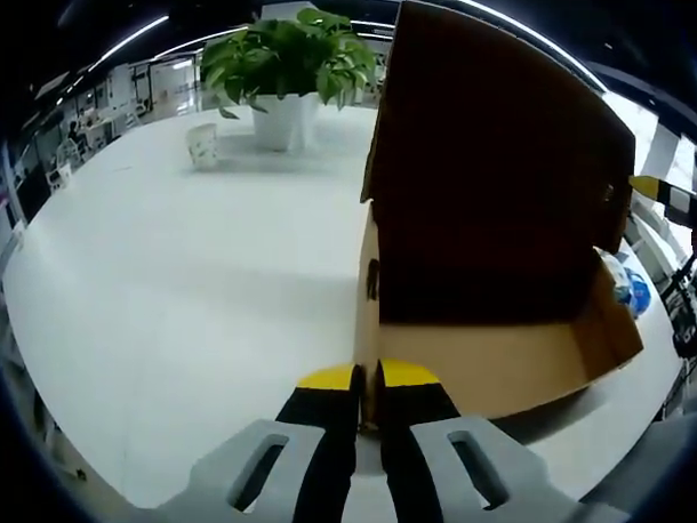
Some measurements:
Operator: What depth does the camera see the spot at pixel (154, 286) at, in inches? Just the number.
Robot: 8
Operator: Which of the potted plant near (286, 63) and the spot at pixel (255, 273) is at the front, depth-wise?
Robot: spot at pixel (255, 273)
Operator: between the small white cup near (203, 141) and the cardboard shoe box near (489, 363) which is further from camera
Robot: small white cup
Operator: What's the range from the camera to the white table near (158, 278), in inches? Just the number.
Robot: 9
